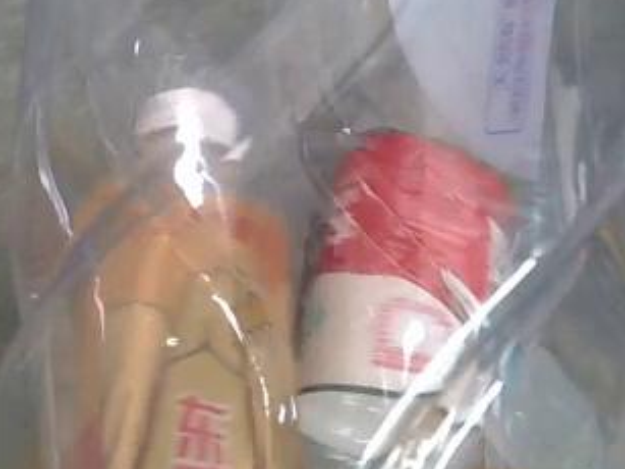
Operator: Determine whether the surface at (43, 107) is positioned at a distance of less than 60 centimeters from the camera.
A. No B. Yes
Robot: B. Yes
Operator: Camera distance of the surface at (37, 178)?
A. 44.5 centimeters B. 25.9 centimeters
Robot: B. 25.9 centimeters
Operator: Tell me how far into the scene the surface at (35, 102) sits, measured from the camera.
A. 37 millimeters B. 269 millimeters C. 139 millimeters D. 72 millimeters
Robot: B. 269 millimeters
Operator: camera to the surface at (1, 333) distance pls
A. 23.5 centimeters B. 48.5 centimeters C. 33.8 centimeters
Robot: A. 23.5 centimeters
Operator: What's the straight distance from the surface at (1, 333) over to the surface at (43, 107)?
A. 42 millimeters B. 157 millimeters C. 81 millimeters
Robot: C. 81 millimeters
